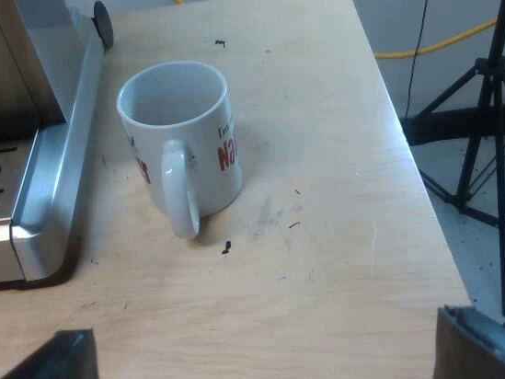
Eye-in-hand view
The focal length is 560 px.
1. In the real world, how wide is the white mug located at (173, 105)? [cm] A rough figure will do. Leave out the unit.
8
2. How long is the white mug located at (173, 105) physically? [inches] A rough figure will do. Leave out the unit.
5
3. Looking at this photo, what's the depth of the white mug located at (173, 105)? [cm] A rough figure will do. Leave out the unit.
45
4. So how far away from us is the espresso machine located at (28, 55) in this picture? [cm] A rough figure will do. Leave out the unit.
43
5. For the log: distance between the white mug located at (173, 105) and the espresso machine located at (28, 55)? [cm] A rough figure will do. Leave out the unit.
11
